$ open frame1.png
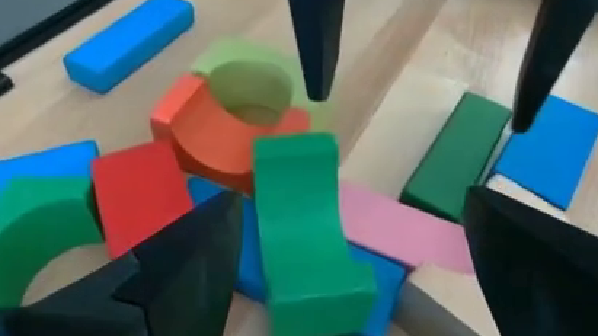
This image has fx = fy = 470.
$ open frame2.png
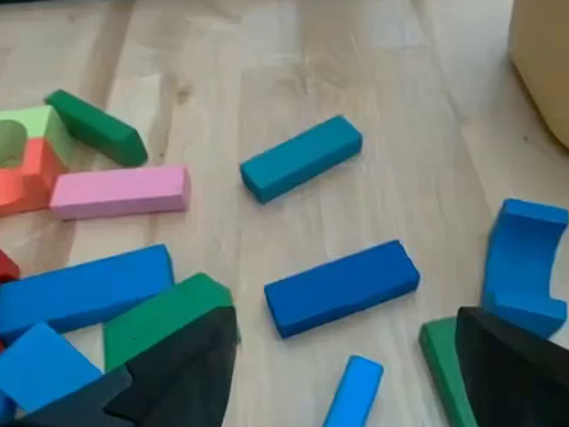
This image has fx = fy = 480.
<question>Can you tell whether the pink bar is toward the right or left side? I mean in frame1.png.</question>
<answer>Right</answer>
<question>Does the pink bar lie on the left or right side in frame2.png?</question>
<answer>Left</answer>
